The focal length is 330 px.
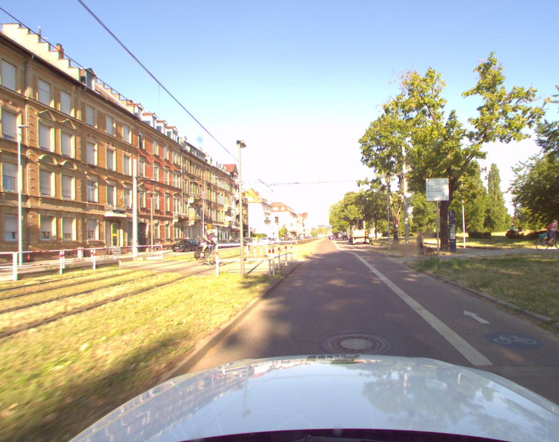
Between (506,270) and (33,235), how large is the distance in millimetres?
32198

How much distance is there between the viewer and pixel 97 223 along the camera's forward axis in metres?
35.5

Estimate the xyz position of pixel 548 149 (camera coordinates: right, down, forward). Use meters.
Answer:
(21.83, -5.74, 23.50)

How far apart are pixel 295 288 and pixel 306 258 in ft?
38.2

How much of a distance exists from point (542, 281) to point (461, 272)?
9.65ft

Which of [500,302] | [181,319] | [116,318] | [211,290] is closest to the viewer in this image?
[181,319]

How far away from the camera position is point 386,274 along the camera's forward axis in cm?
1203

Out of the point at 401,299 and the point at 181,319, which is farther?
the point at 401,299

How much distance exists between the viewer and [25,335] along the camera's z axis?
5.33 metres

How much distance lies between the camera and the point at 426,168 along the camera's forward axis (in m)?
20.2

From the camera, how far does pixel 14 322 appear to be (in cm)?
630

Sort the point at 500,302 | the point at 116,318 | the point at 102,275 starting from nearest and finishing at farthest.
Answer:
the point at 116,318 → the point at 500,302 → the point at 102,275

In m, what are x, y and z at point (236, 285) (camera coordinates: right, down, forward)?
(-1.09, 1.78, 9.27)

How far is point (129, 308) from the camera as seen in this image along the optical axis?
22.3 ft

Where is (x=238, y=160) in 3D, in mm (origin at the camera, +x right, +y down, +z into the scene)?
(-1241, -1961, 11172)

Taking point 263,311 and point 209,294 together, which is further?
point 209,294

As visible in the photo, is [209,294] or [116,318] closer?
[116,318]

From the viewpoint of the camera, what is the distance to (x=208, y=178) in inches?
2556

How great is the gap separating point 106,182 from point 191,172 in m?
21.3

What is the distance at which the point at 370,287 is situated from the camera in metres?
9.07

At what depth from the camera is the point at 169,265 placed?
715 inches

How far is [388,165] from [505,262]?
1390 cm

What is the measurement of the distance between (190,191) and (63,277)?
44308 millimetres
